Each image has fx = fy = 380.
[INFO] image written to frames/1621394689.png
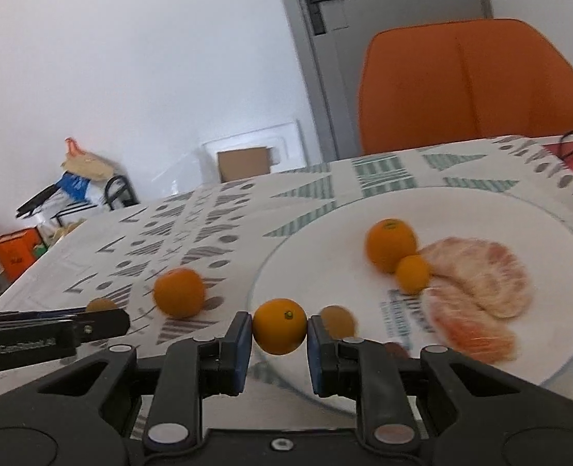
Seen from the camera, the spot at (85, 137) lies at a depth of 180 cm.
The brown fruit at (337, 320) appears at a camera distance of 21 cm.
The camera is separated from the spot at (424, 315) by 22 cm.
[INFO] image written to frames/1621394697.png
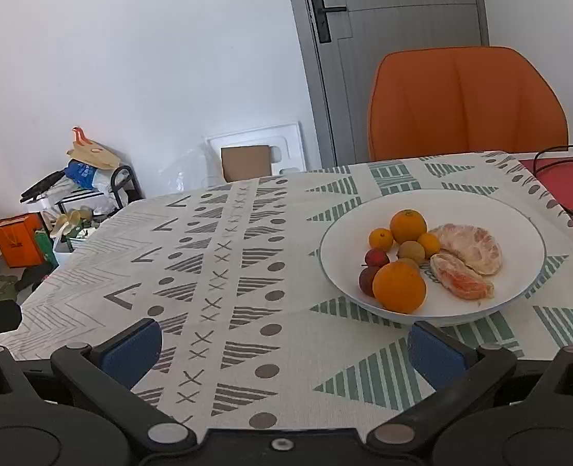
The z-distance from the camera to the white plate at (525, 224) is 31 cm.
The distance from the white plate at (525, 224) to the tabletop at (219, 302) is 30 cm.
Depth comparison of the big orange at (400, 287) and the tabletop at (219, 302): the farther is the tabletop.
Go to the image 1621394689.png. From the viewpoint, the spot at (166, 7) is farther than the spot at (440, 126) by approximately 79 cm.
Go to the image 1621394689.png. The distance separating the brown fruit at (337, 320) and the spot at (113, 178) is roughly 183 cm.
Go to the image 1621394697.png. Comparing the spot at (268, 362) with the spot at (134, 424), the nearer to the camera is the spot at (134, 424).
